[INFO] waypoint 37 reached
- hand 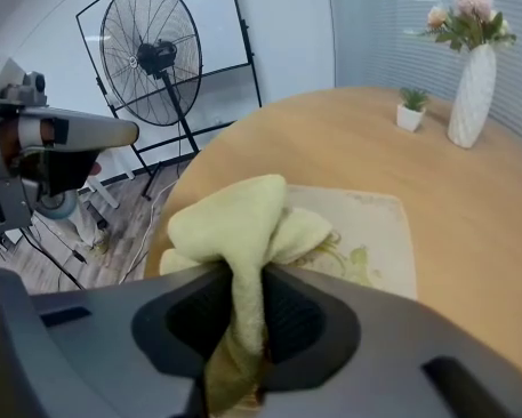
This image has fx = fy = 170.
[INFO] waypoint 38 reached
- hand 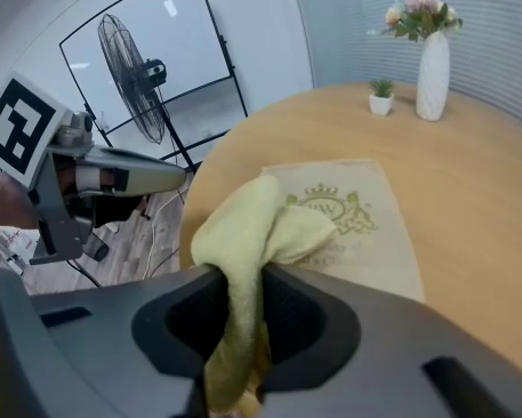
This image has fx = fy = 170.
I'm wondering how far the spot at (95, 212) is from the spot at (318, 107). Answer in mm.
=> About 568 mm.
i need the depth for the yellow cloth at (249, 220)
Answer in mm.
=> About 111 mm.
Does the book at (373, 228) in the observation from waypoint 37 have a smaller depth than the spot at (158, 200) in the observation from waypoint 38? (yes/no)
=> Yes.
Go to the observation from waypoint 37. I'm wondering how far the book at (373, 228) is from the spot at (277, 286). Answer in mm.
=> About 91 mm.
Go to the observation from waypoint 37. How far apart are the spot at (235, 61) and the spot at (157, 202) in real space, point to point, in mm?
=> About 1360 mm.
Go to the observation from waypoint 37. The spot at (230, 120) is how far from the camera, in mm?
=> About 1436 mm.
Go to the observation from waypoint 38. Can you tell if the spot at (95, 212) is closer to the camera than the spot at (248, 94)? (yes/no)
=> Yes.
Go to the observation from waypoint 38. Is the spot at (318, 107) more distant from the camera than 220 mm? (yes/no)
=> Yes.
